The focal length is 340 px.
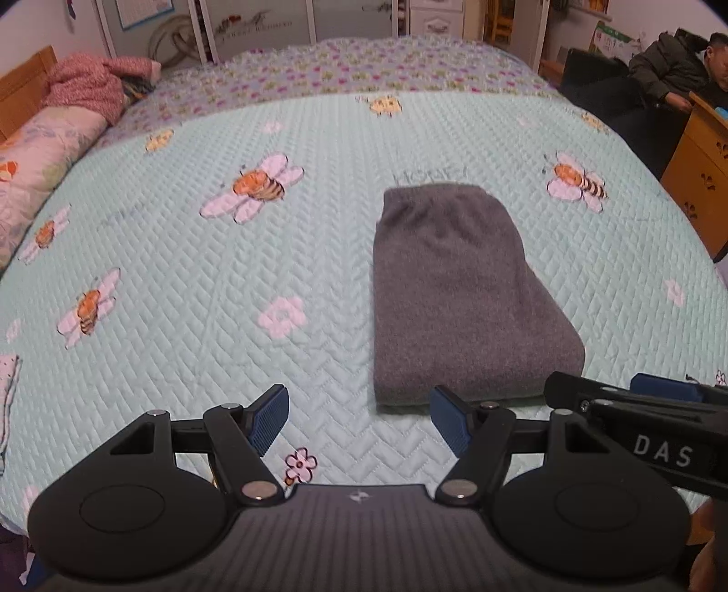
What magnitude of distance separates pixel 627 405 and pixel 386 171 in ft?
1.61

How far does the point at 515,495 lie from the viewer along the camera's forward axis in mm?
55

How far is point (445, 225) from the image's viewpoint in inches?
14.48

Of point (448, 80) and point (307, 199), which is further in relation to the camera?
point (448, 80)

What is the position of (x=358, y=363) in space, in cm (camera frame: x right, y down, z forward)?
(0.0, 5.5, 33.0)

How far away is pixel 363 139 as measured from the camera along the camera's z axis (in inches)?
22.55

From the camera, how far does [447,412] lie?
124 mm

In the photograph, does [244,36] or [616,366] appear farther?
[244,36]

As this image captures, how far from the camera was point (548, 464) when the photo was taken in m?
0.06

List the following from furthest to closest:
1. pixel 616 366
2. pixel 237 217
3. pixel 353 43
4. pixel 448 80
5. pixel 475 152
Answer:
pixel 353 43 → pixel 448 80 → pixel 475 152 → pixel 237 217 → pixel 616 366

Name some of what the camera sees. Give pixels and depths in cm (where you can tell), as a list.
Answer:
- seated person (678, 68)
- yellow wooden cabinet (696, 169)
- pink quilted garment (91, 87)
- mint bee-print quilt (228, 255): 42.5 cm
- grey garment (460, 296): 32.5 cm

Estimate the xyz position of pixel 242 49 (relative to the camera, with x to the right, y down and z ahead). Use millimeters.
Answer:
(-776, -1721, 1669)

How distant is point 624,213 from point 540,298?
1.117ft

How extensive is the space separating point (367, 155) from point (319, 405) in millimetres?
426

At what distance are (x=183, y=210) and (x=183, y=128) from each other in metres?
0.40

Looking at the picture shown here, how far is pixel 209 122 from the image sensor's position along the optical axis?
691 mm

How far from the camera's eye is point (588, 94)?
0.94 meters

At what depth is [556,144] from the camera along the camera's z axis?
0.56 metres
